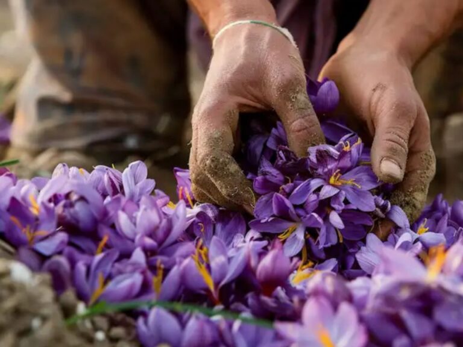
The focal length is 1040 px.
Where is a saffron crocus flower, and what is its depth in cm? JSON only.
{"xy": [339, 175], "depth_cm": 78.9}
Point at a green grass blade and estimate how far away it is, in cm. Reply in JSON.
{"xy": [166, 306], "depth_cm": 68.6}
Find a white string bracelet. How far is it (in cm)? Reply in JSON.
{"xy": [258, 23], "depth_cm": 89.5}
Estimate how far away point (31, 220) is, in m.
0.72
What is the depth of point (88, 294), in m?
0.69
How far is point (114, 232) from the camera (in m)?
0.73
